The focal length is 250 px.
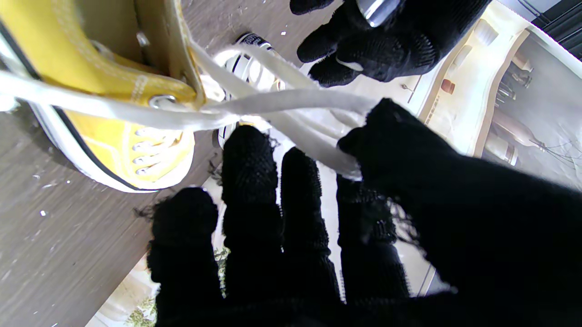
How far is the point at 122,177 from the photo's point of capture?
0.179 meters

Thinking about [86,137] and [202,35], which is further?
[202,35]

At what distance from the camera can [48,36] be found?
0.075m

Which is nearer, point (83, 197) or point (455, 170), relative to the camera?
point (455, 170)

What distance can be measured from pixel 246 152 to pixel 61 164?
16.3cm

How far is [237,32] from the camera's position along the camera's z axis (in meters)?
0.260

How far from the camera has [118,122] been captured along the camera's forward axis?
0.416ft

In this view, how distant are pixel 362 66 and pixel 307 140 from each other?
0.056 metres

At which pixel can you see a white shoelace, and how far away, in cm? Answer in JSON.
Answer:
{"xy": [291, 102], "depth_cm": 11.3}

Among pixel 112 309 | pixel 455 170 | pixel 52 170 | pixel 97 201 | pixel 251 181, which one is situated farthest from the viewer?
pixel 112 309

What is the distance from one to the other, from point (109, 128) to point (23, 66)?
0.147 feet

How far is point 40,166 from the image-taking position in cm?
15.9

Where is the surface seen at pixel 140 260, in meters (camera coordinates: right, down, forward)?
(-0.298, 0.185, 0.494)

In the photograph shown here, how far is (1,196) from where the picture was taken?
0.148 meters

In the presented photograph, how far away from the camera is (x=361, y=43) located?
4.93 inches

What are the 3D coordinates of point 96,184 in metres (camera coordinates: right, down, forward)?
(-0.174, 0.015, 0.222)

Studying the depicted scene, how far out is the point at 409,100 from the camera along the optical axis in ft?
2.171

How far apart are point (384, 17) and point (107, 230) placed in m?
0.353
